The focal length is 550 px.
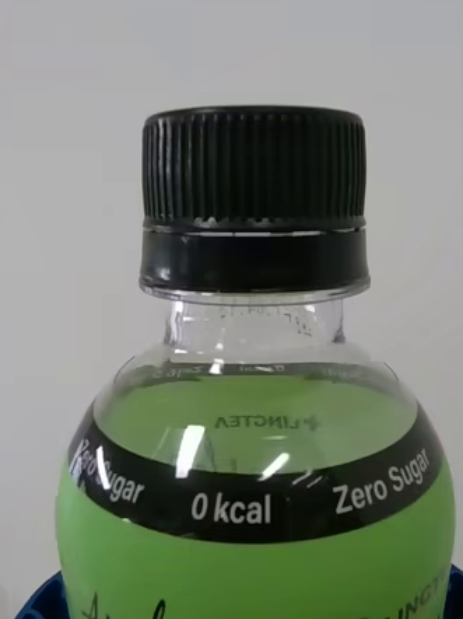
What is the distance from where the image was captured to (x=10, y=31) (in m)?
0.374

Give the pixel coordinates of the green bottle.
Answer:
(258, 572)

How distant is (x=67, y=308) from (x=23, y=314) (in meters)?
0.046

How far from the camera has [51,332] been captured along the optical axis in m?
0.411

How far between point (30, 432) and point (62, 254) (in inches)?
6.39

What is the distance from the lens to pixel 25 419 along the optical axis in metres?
0.453

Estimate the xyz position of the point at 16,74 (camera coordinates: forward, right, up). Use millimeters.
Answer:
(378, -140, 152)

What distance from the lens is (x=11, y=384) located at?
0.448m

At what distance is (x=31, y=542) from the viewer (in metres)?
0.499

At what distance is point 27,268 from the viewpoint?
0.407 meters

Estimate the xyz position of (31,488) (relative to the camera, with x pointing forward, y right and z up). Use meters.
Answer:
(0.475, -0.176, -0.157)

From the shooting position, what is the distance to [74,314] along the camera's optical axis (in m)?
0.396

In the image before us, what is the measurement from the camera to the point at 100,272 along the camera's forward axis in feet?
1.248
